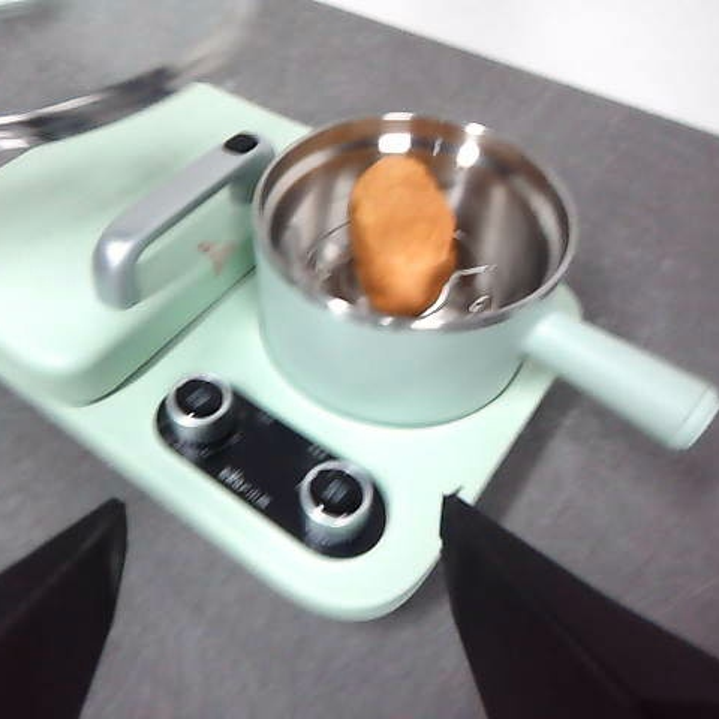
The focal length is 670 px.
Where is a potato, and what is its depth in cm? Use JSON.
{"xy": [403, 231], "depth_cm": 33.4}
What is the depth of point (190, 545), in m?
0.376
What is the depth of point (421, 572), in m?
0.312
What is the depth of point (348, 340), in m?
0.310
